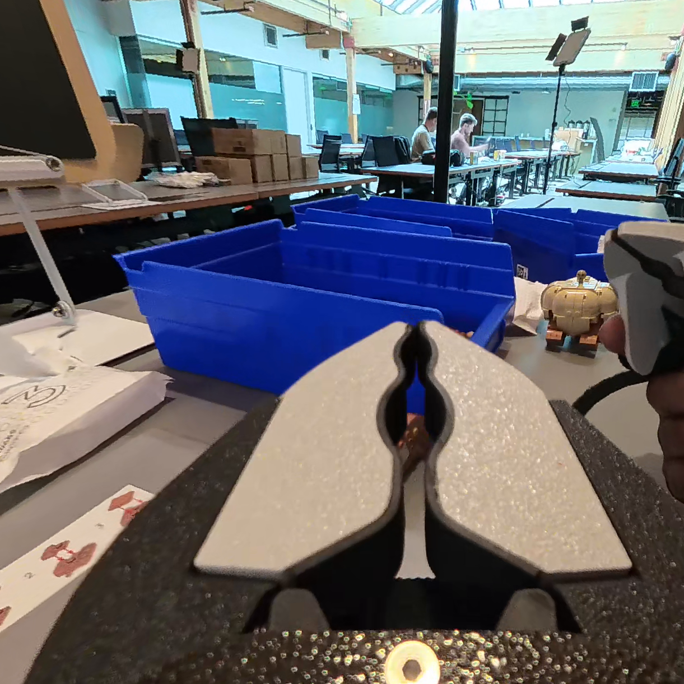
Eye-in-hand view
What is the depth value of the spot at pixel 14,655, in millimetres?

About 202 mm.

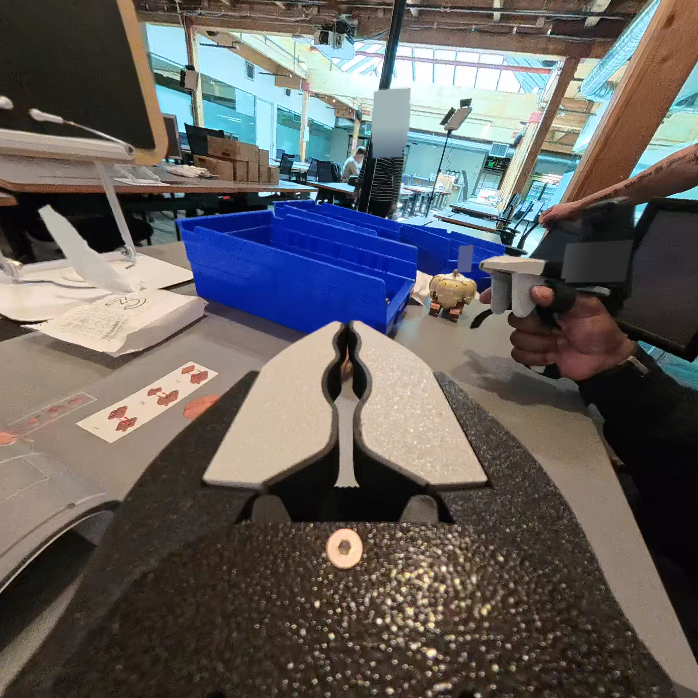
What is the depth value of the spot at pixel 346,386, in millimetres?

About 311 mm.

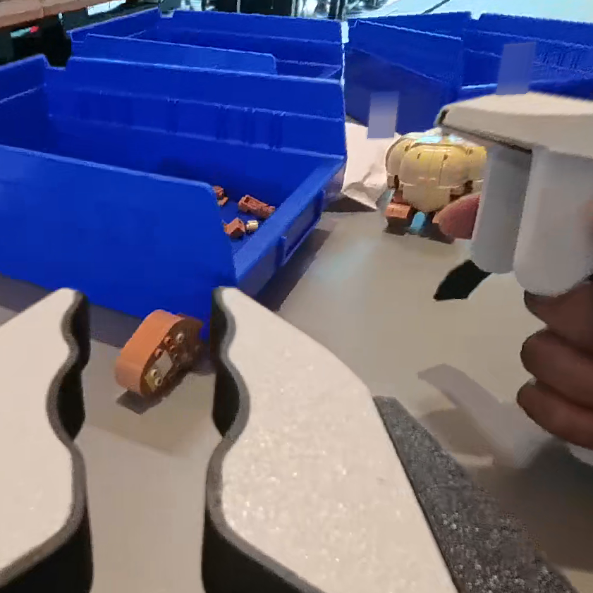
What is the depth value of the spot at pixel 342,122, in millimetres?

About 448 mm.

